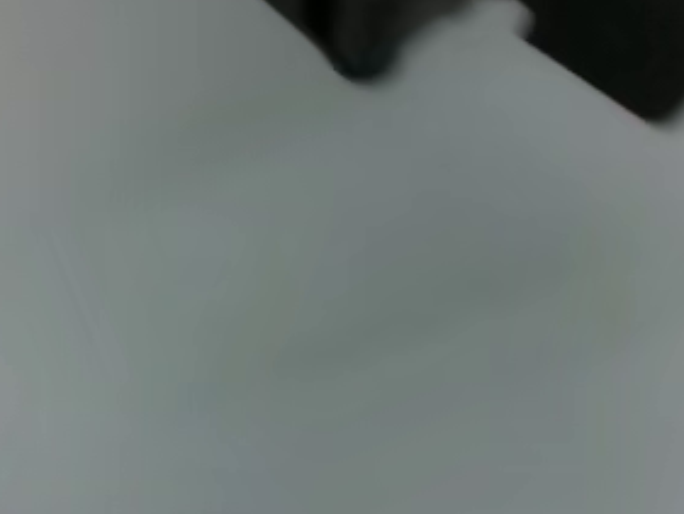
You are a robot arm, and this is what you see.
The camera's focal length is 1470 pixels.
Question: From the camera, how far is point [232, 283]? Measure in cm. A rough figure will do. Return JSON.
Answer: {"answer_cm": 23}

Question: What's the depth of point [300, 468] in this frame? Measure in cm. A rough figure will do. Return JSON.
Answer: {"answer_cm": 22}

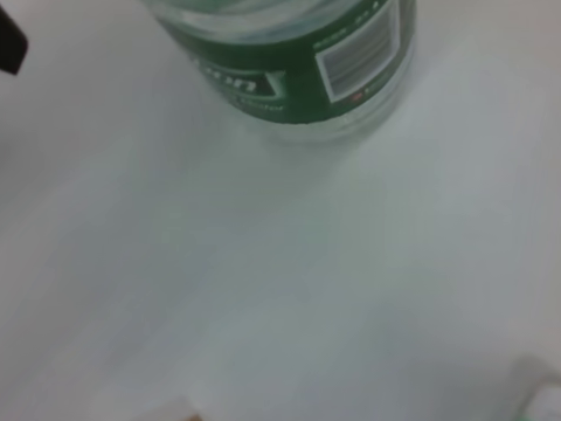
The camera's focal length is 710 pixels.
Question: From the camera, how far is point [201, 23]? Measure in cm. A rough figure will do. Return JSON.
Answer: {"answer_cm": 13}

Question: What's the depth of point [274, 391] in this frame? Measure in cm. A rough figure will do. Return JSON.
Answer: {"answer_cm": 20}

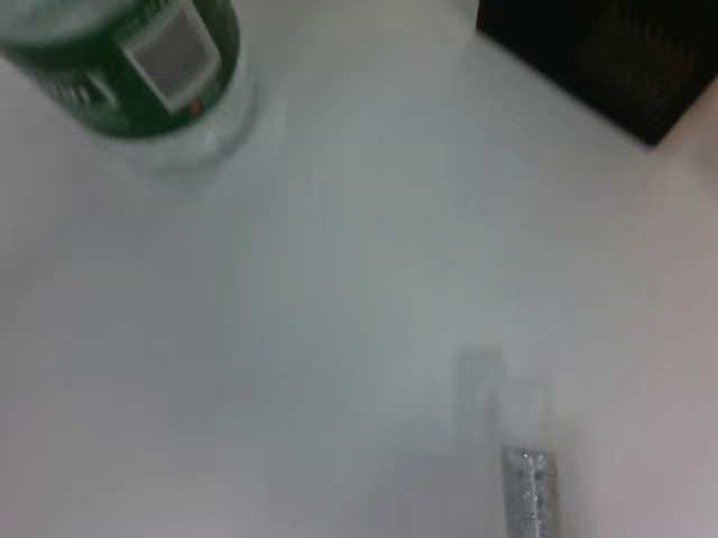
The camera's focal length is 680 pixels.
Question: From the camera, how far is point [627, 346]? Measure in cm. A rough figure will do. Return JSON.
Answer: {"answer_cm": 21}

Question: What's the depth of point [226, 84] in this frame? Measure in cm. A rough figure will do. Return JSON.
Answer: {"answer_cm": 20}

